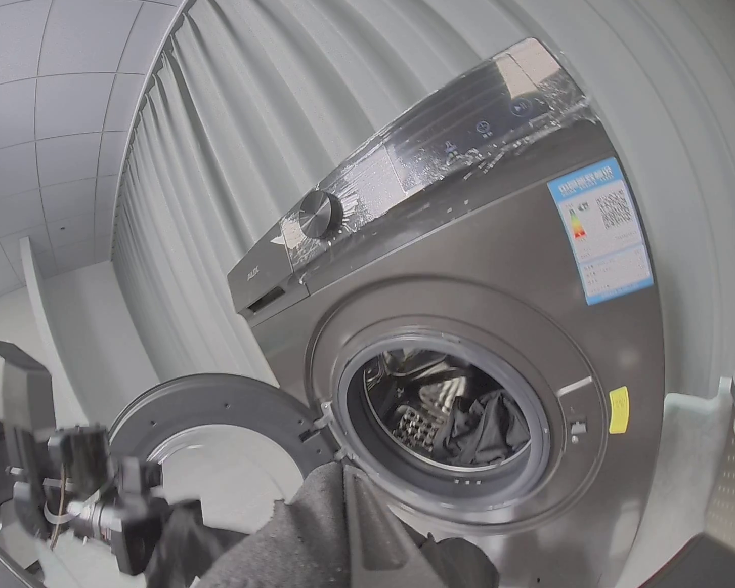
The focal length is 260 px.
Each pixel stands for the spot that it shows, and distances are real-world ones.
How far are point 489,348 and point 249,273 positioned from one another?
0.384m

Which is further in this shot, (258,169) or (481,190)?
(258,169)

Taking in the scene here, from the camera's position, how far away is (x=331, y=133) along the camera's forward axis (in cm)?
81.0

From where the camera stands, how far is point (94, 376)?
7.110 ft

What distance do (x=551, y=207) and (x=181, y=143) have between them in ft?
6.026

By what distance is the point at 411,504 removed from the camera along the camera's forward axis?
39.6cm

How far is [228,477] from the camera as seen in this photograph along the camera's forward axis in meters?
0.331

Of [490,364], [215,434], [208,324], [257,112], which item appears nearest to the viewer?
[490,364]

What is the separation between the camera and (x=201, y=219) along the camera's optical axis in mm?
1311

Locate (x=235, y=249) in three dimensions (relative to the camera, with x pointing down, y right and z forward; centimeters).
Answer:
(-23.3, -64.2, 119.8)

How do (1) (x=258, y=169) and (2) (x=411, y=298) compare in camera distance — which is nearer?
(2) (x=411, y=298)

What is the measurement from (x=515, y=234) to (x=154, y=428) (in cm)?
53.8

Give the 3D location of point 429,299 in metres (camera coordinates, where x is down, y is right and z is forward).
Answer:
(0.005, 0.068, 0.288)

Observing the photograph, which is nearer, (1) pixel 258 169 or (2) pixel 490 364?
(2) pixel 490 364

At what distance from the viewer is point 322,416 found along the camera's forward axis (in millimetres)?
452

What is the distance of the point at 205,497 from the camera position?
0.302 m

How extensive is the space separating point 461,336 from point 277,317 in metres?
0.291

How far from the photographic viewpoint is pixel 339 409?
1.363 ft

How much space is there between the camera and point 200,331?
5.463 feet

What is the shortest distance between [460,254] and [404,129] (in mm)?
135

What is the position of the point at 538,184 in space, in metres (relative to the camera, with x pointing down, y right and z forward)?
(-0.095, 0.145, 0.199)

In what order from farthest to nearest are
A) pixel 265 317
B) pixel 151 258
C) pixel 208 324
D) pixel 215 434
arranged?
pixel 151 258 → pixel 208 324 → pixel 265 317 → pixel 215 434

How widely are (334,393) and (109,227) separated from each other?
3842 mm
